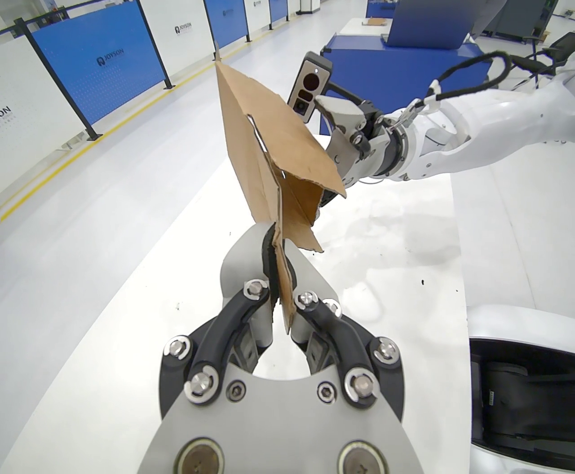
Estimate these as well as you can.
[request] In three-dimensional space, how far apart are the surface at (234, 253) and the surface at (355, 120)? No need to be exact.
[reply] 6 inches
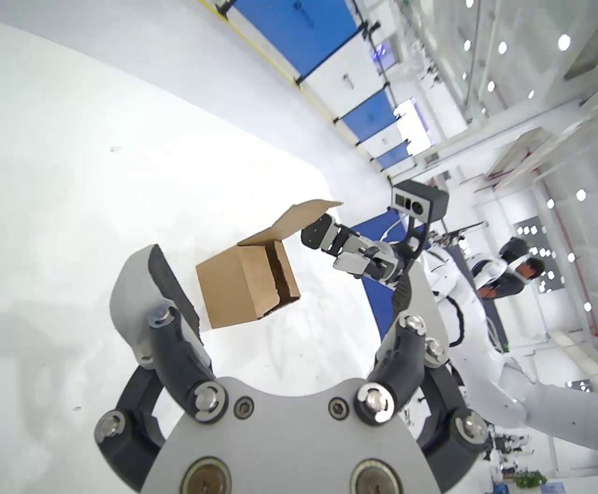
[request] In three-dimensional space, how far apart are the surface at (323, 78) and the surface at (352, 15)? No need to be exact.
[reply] 33 inches
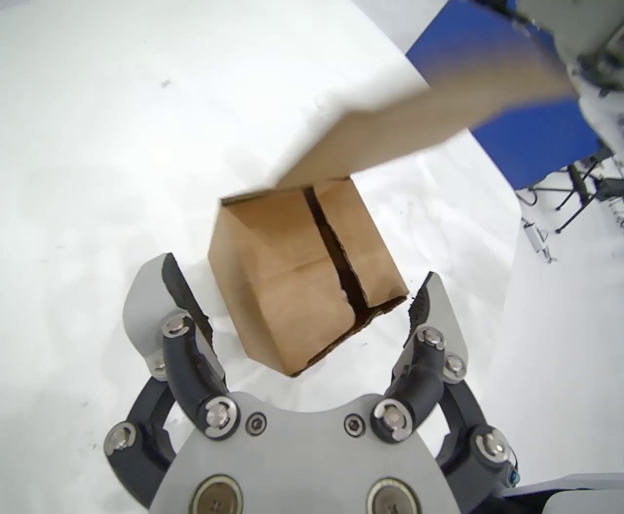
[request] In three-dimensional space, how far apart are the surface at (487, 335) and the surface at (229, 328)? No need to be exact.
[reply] 12 inches
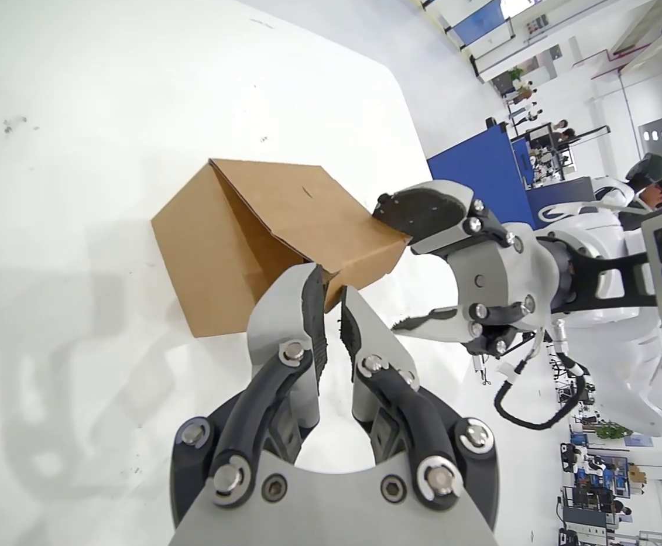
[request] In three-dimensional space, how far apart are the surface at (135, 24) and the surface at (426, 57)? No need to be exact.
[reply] 177 inches
